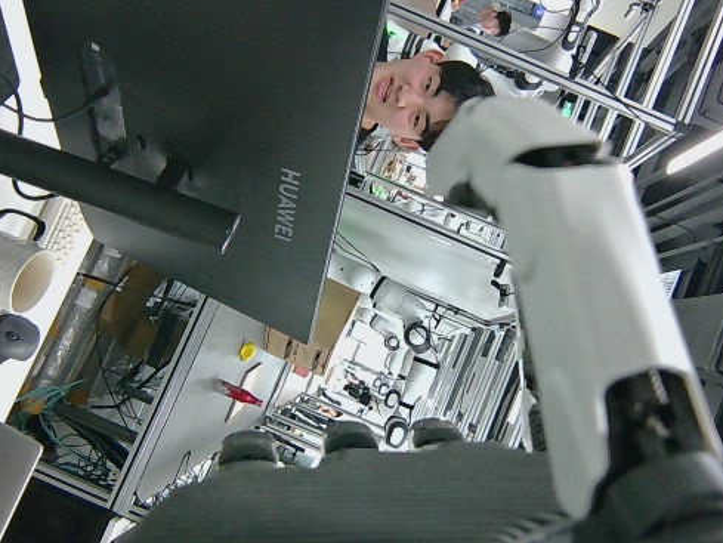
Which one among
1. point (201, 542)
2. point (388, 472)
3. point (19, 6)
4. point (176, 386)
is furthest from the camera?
point (176, 386)

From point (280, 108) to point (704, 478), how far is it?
19.87 inches

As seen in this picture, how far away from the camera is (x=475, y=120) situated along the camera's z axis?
0.786 ft

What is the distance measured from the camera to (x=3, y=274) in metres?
0.802

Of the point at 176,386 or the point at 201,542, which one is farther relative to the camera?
the point at 176,386

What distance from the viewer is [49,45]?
0.636 m

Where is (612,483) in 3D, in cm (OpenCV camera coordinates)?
(4.8, 4.0, 12.9)

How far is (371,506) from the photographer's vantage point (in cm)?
10.4

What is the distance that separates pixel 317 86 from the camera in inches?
21.42

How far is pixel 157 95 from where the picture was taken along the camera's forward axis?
2.045 ft

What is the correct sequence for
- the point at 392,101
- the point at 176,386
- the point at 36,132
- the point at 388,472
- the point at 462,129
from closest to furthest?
the point at 388,472
the point at 462,129
the point at 36,132
the point at 392,101
the point at 176,386

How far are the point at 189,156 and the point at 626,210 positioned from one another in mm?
550

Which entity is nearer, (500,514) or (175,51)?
(500,514)

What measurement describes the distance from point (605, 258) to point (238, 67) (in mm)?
456

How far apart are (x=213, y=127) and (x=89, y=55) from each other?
5.01 inches

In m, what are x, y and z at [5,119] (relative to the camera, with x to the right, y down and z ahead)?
(-0.407, -0.174, 0.803)

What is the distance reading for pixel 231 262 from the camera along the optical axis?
2.590 ft

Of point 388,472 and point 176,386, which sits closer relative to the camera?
point 388,472

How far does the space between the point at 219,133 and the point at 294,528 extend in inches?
22.20

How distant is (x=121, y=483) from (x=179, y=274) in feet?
4.603

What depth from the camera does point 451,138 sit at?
0.255 metres

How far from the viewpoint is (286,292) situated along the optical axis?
797mm

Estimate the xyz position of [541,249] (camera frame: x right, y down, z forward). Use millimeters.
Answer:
(47, -6, 177)
